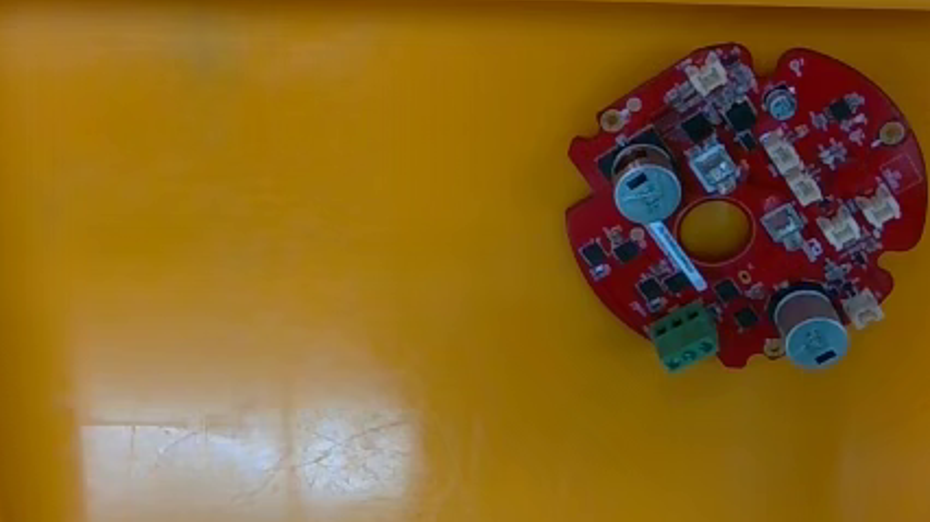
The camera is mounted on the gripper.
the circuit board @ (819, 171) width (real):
9 centimetres
